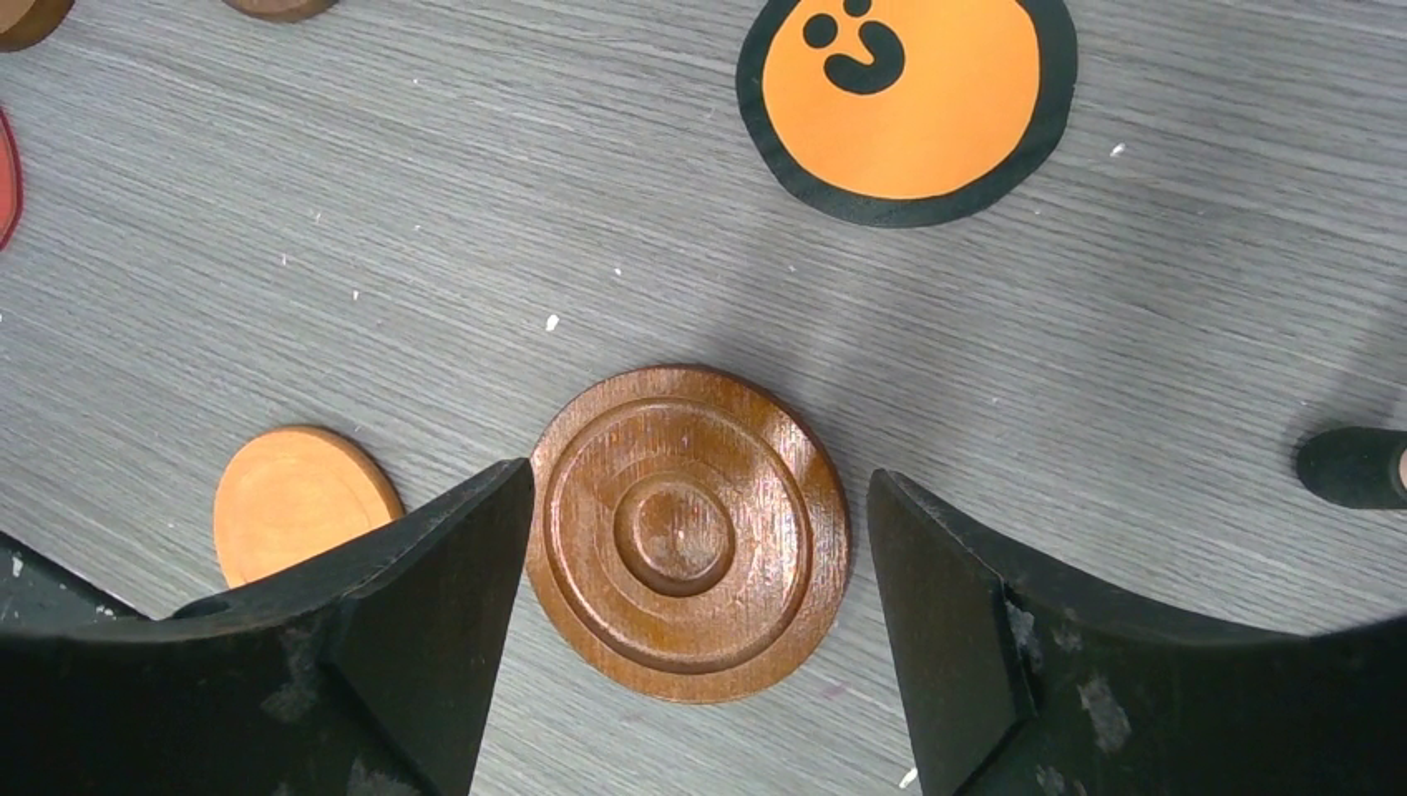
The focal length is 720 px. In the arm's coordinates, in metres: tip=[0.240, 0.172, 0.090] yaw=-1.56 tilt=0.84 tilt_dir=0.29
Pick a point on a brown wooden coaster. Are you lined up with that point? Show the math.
Brown wooden coaster: at (691, 523)
Spot straight below the gripper: (764, 440)
Offset right in the picture ≈ -0.024 m
Offset up in the picture ≈ -0.028 m
Picture right, in the arm's axes = (cos(yaw), sin(yaw)) = (cos(-1.56), sin(-1.56)) = (0.011, -1.000)
Picture up, in the arm's axes = (-sin(yaw), cos(yaw)) = (1.000, 0.011)
Move = offset right × picture right + offset up × picture up = -0.024 × (0.011, -1.000) + (-0.028) × (1.000, 0.011) = (-0.028, 0.024) m
New position = tip + move = (0.240, 0.172) + (-0.028, 0.024) = (0.212, 0.196) m
Distance to move = √((-0.028)² + 0.024²) = 0.037 m
Lined up (within 0.02 m)? 0.037 ≥ 0.02, so no
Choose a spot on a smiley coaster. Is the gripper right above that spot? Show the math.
Smiley coaster: at (906, 95)
Spot straight below the gripper: (764, 440)
Offset right in the picture ≈ 0.039 m
Offset up in the picture ≈ 0.099 m
Picture right, in the arm's axes = (cos(yaw), sin(yaw)) = (cos(-1.56), sin(-1.56)) = (0.011, -1.000)
Picture up, in the arm's axes = (-sin(yaw), cos(yaw)) = (1.000, 0.011)
Move = offset right × picture right + offset up × picture up = 0.039 × (0.011, -1.000) + 0.099 × (1.000, 0.011) = (0.099, -0.038) m
New position = tip + move = (0.240, 0.172) + (0.099, -0.038) = (0.339, 0.134) m
Distance to move = √(0.099² + (-0.038)²) = 0.106 m
Lined up (within 0.02 m)? 0.106 ≥ 0.02, so no
